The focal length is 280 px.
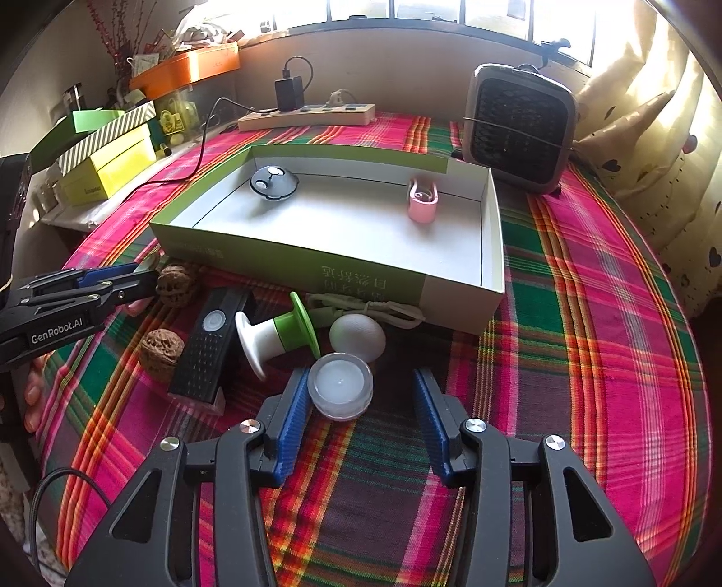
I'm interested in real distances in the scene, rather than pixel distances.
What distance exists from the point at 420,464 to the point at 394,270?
0.09 meters

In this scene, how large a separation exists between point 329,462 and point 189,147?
601 millimetres

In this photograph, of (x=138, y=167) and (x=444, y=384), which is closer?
(x=444, y=384)

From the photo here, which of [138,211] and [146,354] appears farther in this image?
[138,211]

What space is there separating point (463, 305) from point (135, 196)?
0.45 metres

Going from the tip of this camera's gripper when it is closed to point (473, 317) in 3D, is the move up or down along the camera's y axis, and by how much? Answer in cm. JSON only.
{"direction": "up", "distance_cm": 2.9}

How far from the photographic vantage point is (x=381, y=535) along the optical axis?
0.08 meters

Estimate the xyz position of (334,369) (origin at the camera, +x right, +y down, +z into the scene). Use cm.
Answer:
(-1.0, 2.6, 10.8)

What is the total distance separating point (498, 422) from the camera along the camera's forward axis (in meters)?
0.11

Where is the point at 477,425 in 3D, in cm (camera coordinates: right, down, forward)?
(3.7, 3.8, 7.5)

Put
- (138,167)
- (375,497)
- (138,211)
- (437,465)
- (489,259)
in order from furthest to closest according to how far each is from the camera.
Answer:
(138,167) > (138,211) > (489,259) > (375,497) > (437,465)

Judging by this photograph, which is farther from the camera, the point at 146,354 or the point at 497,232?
the point at 497,232

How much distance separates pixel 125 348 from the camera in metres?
0.14

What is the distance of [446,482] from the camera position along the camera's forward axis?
63mm

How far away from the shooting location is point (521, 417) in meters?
0.11

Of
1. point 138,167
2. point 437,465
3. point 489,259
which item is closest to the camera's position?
point 437,465

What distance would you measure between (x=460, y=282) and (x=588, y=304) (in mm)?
128

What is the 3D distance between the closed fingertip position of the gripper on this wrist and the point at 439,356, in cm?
4.1

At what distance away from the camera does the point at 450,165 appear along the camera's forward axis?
0.670 feet

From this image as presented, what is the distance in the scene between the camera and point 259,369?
0.11 metres

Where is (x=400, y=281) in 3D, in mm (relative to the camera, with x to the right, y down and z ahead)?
(19, -10, 124)

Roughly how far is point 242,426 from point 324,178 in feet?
0.77

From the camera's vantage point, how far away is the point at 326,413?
10.3cm

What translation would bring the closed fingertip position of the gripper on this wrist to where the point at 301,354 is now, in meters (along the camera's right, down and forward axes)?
(-0.030, -0.011, 0.007)

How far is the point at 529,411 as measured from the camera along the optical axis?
111 mm

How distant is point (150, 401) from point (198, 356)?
0.172ft

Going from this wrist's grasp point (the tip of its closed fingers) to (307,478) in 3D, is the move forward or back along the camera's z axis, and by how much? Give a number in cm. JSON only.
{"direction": "back", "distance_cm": 3.1}
